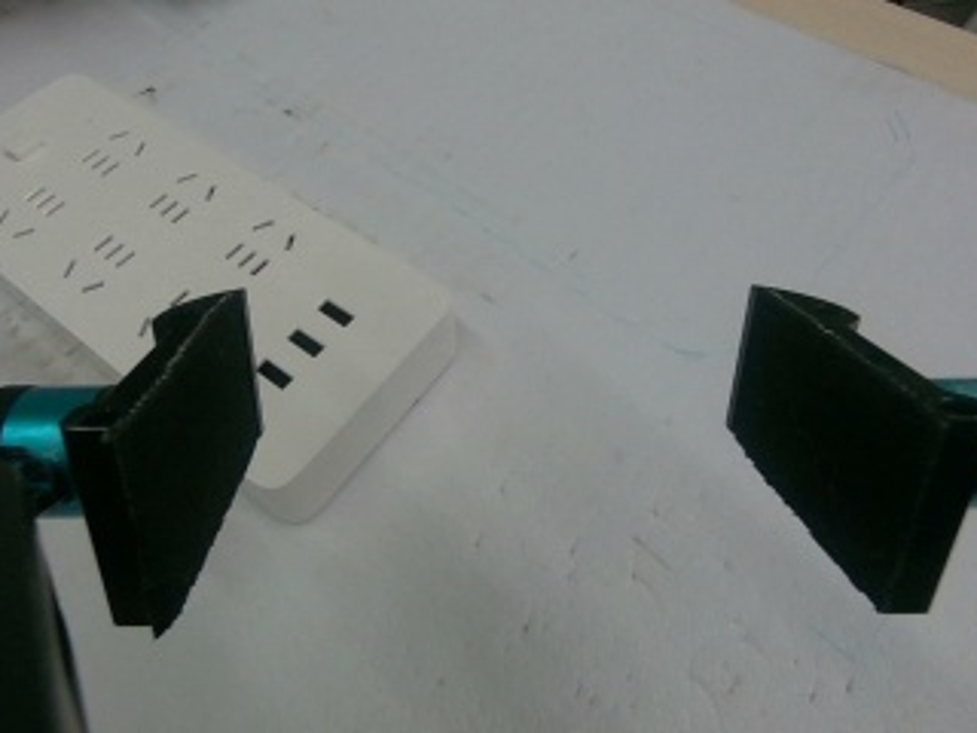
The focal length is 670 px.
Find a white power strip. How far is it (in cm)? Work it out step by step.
Pixel: (117, 221)
Opposite edges: (101, 357), (258, 178)
Size in the image = sqrt((258 - 101)**2 + (357 - 178)**2) = 238 px
Real size ~ 8.5 cm
Depth = focal length * real size / size in the image = 670 * 8.5 / 238 = 23.9 cm
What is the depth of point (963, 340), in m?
0.227
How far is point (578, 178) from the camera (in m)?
0.278
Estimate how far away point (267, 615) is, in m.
0.192
